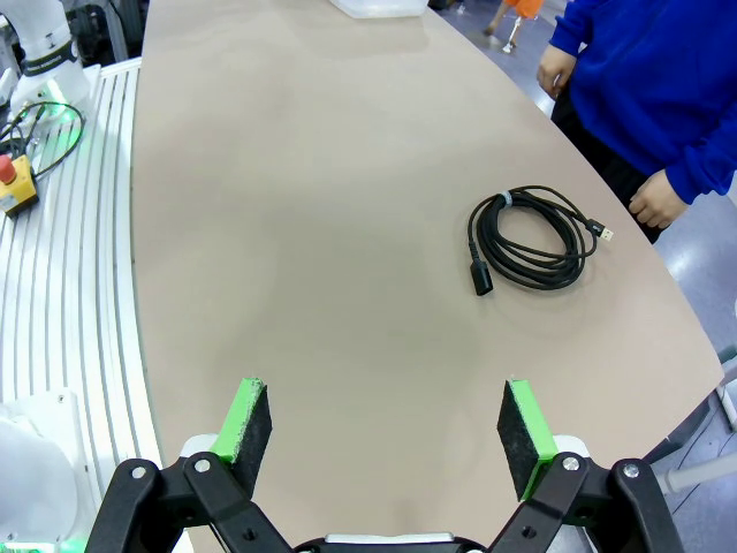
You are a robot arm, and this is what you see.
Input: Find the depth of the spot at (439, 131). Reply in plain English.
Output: The spot at (439, 131) appears at a camera distance of 0.515 meters.
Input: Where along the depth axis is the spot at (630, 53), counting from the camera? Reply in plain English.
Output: The z-distance from the camera to the spot at (630, 53) is 0.560 meters.
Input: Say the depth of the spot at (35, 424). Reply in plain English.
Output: The spot at (35, 424) lies at roughly 0.371 meters from the camera.
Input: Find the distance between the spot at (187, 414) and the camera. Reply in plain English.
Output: From where the picture was taken, the spot at (187, 414) is about 0.299 meters away.
